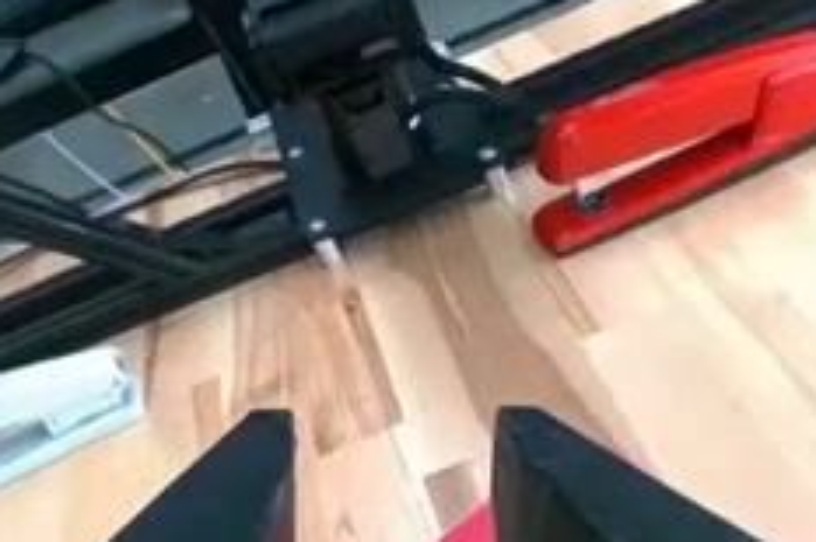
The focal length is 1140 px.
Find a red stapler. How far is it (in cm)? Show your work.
Location: (740, 106)
Edges: (668, 72), (717, 188)
Size in pixels = sqrt((717 - 668)^2 + (188 - 72)^2) = 126 px
Physical size: about 6.2 cm
Depth = focal length * physical size / size in pixels = 1140 * 6.2 / 126 = 56.1 cm
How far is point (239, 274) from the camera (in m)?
0.668
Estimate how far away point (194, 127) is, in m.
1.012
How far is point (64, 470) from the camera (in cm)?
58.3
